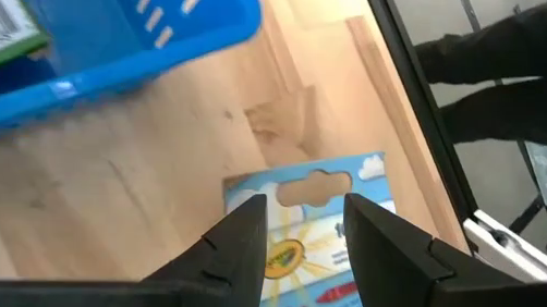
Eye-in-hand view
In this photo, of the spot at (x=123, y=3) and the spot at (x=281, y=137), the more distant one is the spot at (x=281, y=137).
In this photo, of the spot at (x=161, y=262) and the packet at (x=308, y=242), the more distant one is the packet at (x=308, y=242).
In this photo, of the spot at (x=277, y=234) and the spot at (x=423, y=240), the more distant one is the spot at (x=277, y=234).
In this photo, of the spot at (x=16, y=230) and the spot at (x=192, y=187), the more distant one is the spot at (x=192, y=187).
